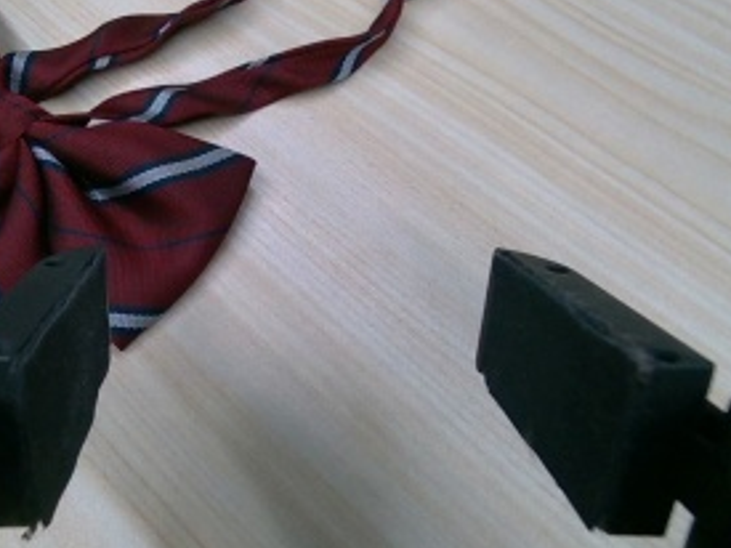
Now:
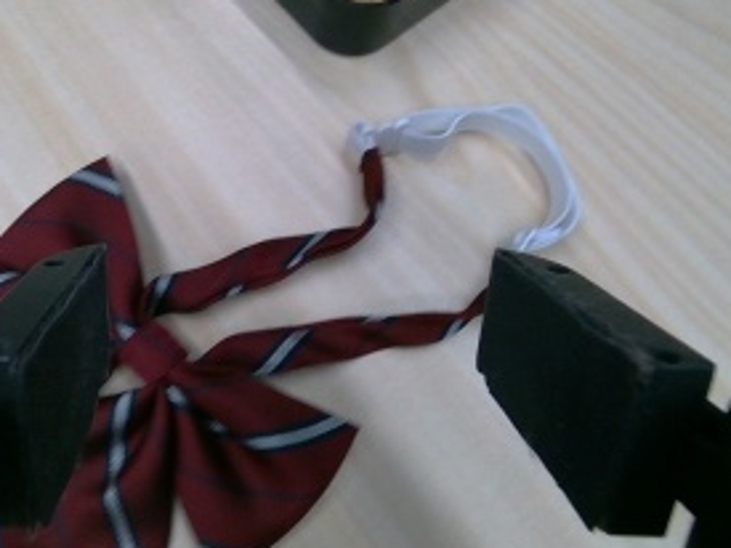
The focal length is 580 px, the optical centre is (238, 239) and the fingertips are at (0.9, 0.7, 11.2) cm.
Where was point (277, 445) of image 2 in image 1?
[164, 176]
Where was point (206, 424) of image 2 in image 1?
[80, 178]
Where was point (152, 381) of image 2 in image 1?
[12, 141]
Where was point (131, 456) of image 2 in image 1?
out of view
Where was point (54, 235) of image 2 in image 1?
out of view
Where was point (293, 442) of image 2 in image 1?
[183, 171]
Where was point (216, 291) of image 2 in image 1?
[80, 63]
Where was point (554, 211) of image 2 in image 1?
out of view
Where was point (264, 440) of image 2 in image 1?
[148, 173]
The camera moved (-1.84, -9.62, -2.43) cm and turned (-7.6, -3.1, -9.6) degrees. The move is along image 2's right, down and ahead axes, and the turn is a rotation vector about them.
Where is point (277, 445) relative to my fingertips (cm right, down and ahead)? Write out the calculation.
In image 1: (164, 176)
Lens distortion: small
Without the rotation = (164, 176) rotated by (7.6, 3.1, 9.6) degrees = (212, 88)
Disparity in y = 88 − 445 = -357 px
Pixels from centre = 88 − 239 = -151 px
Depth = (focal length × move down − pixels from centre × move ahead) / disparity = (580 × (-9.62) − (-151) × (-2.43)) / (-357) = (-5579.6 − 366.93) / (-357) = -5946.53 / (-357) = 16.7 cm
Right of the camera = (x − centre x) × depth / focal length = (277 − 238) × 16.7 / 580 = 1.1 cm
Down from the camera = (y − centre y) × depth / focal length = (445 − 239) × 16.7 / 580 = 5.9 cm
From the fingertips = (right, down, depth) − fingertips = (1.1, 5.9, 16.7) − (0.9, 0.7, 11.2) = (0.2, 5.2, 5.5) cm
Would the fingertips close on that exact spot? no
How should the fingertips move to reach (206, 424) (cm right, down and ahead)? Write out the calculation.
In image 1: (80, 178)
Lens distortion: small
Without the rotation = (80, 178) rotated by (7.6, 3.1, 9.6) degrees = (128, 77)
Disparity in y = 77 − 424 = -347 px
Pixels from centre = 77 − 239 = -162 px
Depth = (focal length × move down − pixels from centre × move ahead) / disparity = (580 × (-9.62) − (-162) × (-2.43)) / (-347) = (-5579.6 − 393.66) / (-347) = -5973.26 / (-347) = 17.2 cm
Right of the camera = (x − centre x) × depth / focal length = (206 − 238) × 17.2 / 580 = -0.9 cm
Down from the camera = (y − centre y) × depth / focal length = (424 − 239) × 17.2 / 580 = 5.5 cm
From the fingertips = (right, down, depth) − fingertips = (-0.9, 5.5, 17.2) − (0.9, 0.7, 11.2) = (-1.8, 4.8, 6.0) cm
Would the fingertips close on that exact spot? no
